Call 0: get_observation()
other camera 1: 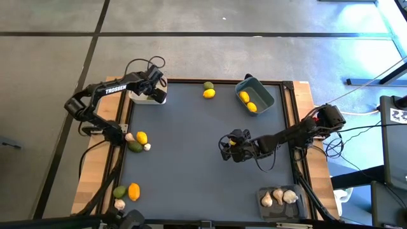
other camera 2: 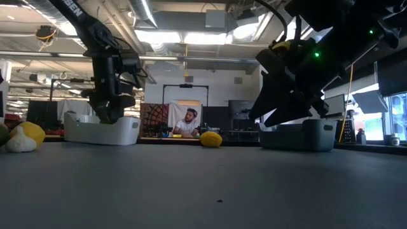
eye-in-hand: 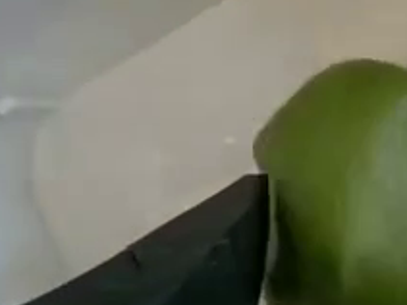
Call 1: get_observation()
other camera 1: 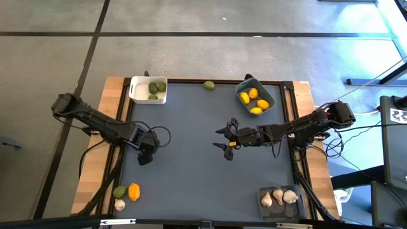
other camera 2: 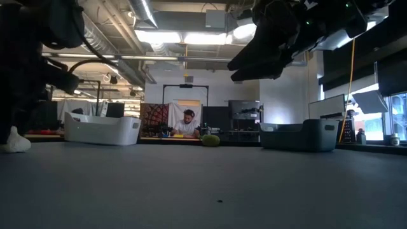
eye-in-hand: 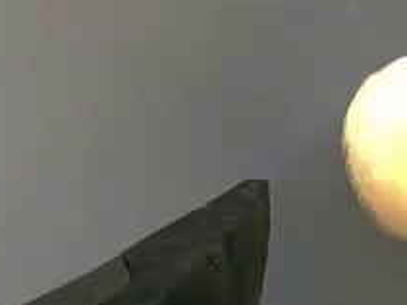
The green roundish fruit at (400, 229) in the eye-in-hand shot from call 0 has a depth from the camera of 97 millimetres.
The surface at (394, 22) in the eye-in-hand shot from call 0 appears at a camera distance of 158 millimetres.
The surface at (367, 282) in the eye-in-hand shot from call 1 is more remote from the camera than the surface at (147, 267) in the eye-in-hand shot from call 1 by 54 millimetres.
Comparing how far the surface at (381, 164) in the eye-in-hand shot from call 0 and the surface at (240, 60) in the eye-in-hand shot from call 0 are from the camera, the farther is the surface at (240, 60) in the eye-in-hand shot from call 0.
